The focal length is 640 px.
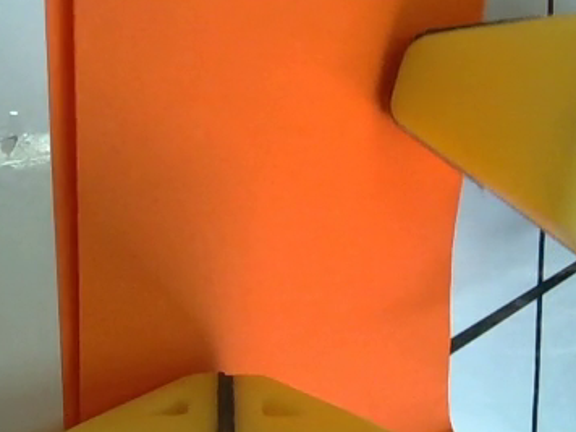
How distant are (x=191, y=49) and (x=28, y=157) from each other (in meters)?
0.028

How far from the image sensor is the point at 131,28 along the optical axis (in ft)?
0.256

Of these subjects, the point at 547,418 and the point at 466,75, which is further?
the point at 547,418

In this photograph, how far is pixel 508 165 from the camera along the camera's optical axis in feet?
0.332

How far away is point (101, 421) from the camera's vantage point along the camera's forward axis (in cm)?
7.6

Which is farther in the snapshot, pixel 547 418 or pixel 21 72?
pixel 547 418

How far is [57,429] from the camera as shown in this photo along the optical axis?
7.8 cm

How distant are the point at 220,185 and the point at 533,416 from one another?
0.493 feet

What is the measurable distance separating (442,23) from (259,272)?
6.7 cm

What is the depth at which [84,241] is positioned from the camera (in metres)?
0.077

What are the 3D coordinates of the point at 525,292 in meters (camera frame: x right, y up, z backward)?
(0.065, -0.021, -0.186)

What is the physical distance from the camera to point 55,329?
7.6 cm

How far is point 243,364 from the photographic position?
0.102m

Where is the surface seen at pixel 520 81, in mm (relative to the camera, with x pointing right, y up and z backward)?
(35, 21, -100)

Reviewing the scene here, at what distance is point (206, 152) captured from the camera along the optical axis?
0.090 m

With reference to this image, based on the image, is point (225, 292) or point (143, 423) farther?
point (225, 292)

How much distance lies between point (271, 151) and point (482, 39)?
3.9cm

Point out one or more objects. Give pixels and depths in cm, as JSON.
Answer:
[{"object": "sheet", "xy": [251, 105], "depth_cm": 9.6}]
